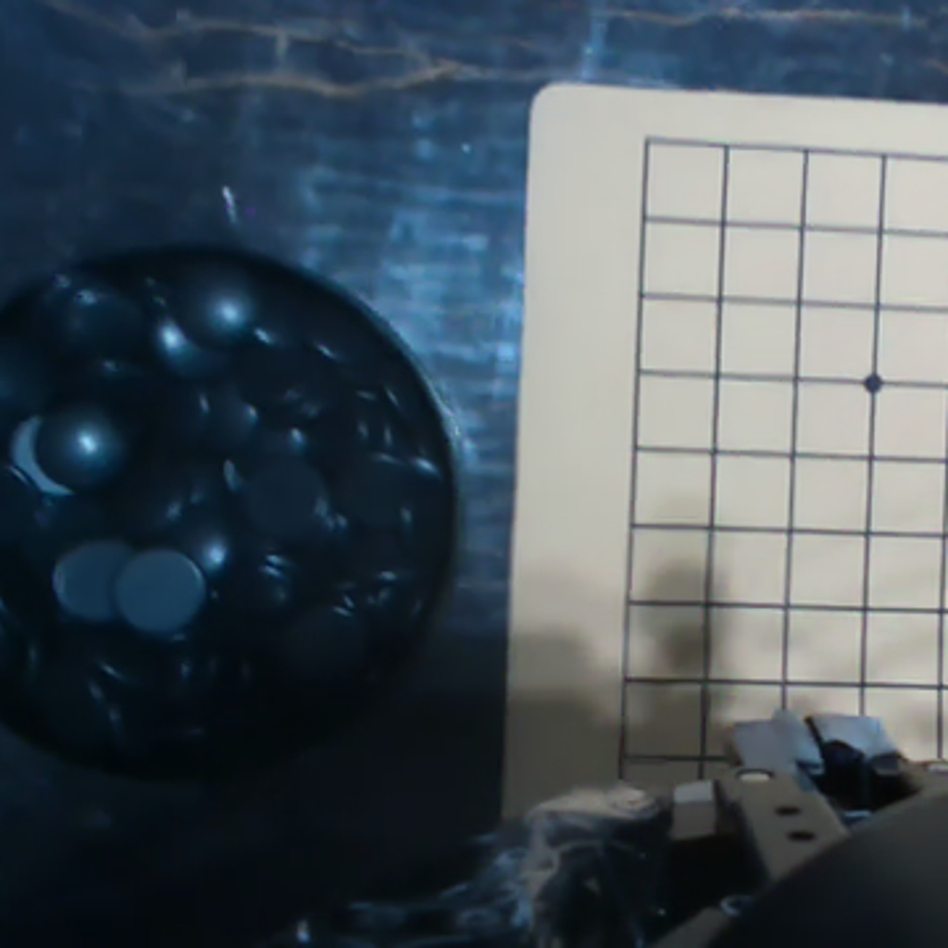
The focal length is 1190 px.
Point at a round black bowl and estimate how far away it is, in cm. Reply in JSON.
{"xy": [180, 491], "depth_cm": 28.9}
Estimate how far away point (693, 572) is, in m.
0.348
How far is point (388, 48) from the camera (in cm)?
33.8
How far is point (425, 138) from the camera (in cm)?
33.9
